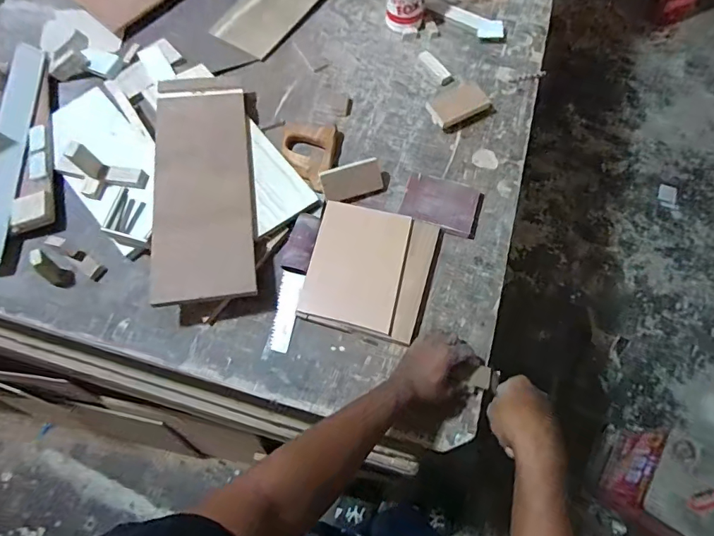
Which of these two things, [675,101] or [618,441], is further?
[675,101]

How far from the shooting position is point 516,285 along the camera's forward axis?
5.153 ft

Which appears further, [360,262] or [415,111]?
[415,111]

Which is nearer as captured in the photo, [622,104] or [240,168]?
[240,168]

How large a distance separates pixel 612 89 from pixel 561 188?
1.786ft

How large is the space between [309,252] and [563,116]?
1.570 metres

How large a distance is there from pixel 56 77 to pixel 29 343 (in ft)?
1.727

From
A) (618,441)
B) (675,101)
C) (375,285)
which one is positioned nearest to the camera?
(375,285)

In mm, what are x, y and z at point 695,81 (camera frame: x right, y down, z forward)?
(1418, -782, 1831)

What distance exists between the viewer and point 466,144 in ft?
2.690

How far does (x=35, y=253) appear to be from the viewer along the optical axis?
70.3 cm

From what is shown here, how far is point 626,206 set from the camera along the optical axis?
1.658 m

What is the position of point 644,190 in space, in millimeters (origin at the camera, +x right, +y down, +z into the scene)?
(1107, -300, 1682)

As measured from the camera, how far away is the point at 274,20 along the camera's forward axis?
93.7 cm

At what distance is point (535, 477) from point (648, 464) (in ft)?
3.165

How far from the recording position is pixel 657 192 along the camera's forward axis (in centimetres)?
166.8

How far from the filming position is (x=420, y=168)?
80.3 centimetres

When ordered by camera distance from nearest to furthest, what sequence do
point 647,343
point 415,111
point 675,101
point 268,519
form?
point 268,519, point 415,111, point 647,343, point 675,101

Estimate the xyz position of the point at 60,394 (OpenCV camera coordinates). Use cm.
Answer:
(-73.1, 31.2, 107.6)

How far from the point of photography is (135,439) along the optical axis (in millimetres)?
1417

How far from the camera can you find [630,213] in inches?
64.90

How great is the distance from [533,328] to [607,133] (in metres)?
0.915

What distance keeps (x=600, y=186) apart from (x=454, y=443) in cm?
146.5
